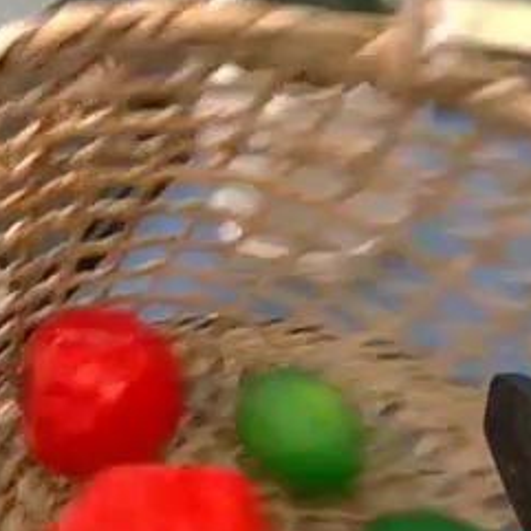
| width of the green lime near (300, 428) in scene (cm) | 5 |
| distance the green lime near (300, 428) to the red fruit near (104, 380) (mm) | 87 |
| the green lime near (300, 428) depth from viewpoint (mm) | 307 |
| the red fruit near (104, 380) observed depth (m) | 0.29 |
